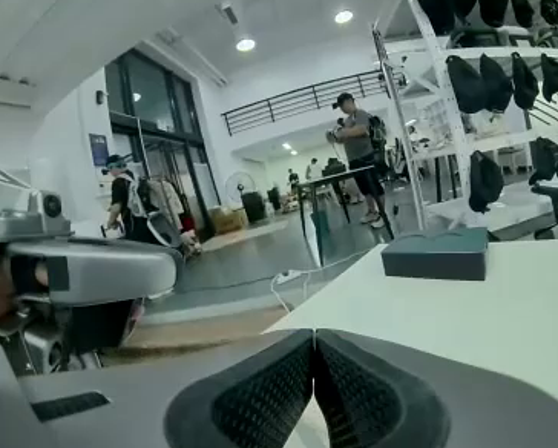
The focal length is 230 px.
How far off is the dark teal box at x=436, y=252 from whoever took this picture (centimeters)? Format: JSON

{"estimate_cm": 43}

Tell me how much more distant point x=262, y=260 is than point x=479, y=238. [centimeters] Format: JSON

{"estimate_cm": 233}

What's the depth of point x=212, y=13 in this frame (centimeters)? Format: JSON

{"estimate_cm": 402}

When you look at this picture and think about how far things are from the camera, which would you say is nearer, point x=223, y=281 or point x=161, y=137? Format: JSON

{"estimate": "point x=223, y=281"}

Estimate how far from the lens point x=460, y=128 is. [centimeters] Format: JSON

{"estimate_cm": 74}

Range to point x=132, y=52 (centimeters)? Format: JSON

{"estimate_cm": 389}

